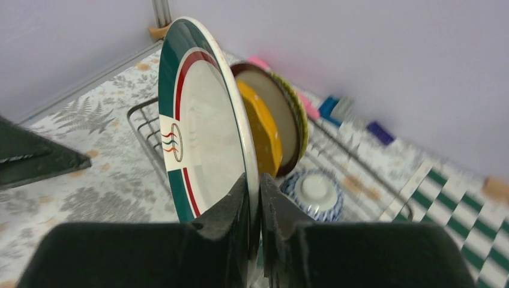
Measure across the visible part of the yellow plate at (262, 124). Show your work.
True size ≈ 12.7 cm
Opposite edges: (253, 90), (274, 176)
Apparent size = √((274 - 253)² + (176 - 90)²) = 89 px
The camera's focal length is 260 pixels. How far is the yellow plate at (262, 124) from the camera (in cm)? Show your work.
Depth = focal length · true size / apparent size = 260 · 12.7 / 89 = 37.1 cm
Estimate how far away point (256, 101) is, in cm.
34.8
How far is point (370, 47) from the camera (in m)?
0.504
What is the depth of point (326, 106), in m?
0.609
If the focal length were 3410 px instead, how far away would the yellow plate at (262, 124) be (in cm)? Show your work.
Depth = focal length · true size / apparent size = 3410 · 12.7 / 89 = 486.6 cm
